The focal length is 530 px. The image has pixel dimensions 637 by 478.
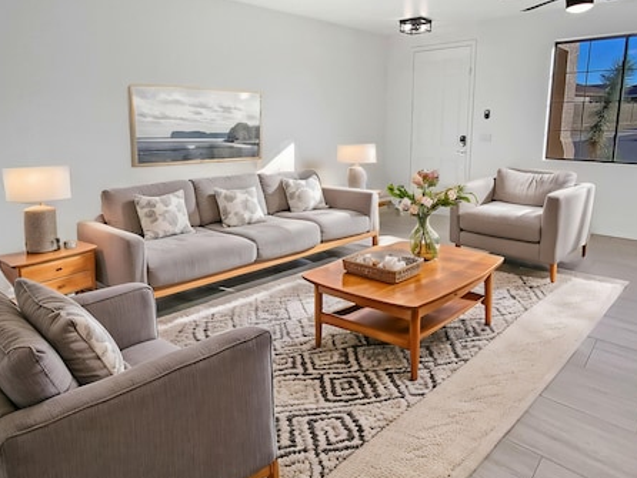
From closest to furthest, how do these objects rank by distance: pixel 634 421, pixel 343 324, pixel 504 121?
pixel 634 421, pixel 343 324, pixel 504 121

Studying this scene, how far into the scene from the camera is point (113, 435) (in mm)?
1324

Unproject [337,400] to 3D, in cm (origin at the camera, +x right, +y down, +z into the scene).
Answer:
(9, 78, 253)

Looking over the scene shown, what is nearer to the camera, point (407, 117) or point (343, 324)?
point (343, 324)

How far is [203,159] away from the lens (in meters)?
5.12

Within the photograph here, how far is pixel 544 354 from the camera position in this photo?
300 centimetres

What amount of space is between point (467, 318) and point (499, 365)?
704mm

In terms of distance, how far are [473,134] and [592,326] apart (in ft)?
12.8

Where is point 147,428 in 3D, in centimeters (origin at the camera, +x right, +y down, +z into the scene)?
(-46, 51, 139)

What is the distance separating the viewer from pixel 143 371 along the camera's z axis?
1412mm

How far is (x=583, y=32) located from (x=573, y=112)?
196 cm

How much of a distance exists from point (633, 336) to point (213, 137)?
3.86 m

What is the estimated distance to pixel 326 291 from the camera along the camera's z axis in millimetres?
2985

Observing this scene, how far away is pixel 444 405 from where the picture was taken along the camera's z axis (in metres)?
2.47

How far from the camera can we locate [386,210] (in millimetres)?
7573

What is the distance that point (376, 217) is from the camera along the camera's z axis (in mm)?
5401

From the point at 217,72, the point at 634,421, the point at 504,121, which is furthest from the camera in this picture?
the point at 504,121

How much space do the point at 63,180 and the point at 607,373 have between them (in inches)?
134

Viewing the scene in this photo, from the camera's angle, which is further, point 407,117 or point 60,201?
point 407,117

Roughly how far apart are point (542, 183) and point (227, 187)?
9.71ft

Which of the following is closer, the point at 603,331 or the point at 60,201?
the point at 603,331

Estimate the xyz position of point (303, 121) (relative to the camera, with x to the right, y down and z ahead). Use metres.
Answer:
(-0.17, -1.35, 6.18)

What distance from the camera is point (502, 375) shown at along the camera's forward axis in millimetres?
2756
